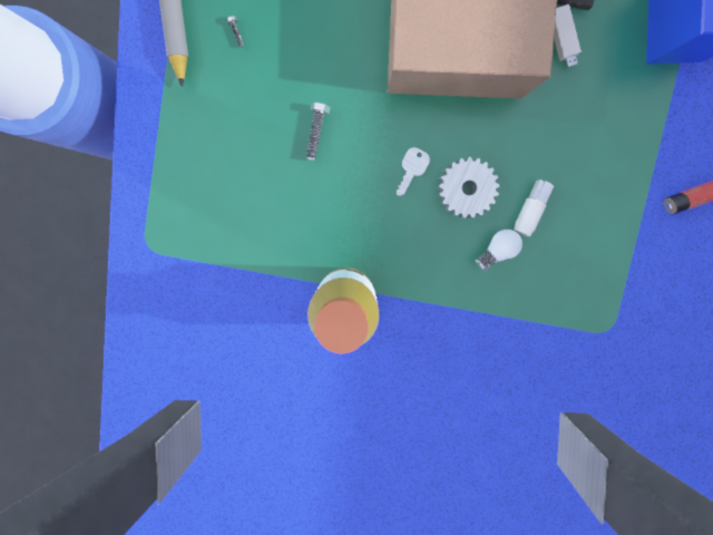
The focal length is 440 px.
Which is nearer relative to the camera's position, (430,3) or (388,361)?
(430,3)

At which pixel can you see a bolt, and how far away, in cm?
(316, 128), 32.7 cm

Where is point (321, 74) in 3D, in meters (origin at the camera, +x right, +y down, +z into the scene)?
(-0.027, -0.147, 0.332)

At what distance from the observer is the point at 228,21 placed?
1.056ft

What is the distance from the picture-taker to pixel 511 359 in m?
0.355

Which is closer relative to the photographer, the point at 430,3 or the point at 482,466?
the point at 430,3

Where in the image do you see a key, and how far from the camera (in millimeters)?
(412,167), 336 millimeters

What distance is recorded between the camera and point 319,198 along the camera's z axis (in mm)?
342

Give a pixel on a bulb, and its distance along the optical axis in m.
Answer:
(500, 249), 0.326 m

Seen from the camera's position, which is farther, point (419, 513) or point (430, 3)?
point (419, 513)

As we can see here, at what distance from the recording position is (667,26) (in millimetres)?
306

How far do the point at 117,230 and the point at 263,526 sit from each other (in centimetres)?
27.3

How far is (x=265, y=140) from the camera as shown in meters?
0.337

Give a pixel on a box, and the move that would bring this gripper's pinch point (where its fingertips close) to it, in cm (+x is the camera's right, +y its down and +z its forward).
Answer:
(470, 47), offset (6.7, -19.0, 15.1)

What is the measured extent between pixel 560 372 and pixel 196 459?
0.309m

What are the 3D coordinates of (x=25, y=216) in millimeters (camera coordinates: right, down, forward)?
(-736, -113, 971)

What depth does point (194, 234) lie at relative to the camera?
34.5cm

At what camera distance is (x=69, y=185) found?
964 mm

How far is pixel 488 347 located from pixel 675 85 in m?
0.245

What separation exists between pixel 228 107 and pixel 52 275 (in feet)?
2.908

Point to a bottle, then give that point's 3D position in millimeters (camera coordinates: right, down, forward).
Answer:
(343, 311), at (-7, 24, 243)

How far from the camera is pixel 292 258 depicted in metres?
0.346

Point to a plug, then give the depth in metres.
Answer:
[533, 208], 0.329 metres
